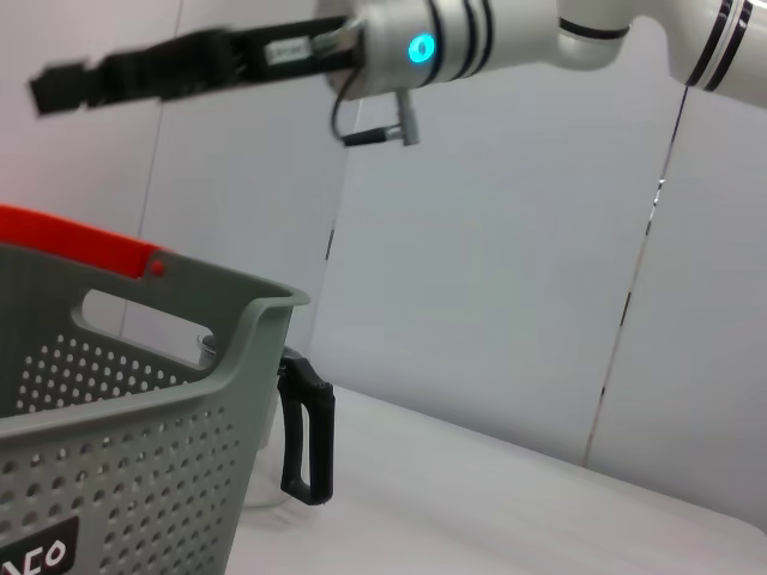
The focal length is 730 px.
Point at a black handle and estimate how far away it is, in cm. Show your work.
Pixel: (302, 388)
Opposite edges: (305, 359), (309, 504)
Apparent span = √((309 - 305)² + (504 - 359)²) = 145 px
Actual span ≈ 10.9 cm
Depth = focal length × actual span / apparent span = 730 × 10.9 / 145 = 54.9 cm
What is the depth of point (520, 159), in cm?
89.9
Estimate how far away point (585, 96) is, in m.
0.870
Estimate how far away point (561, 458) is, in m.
0.906
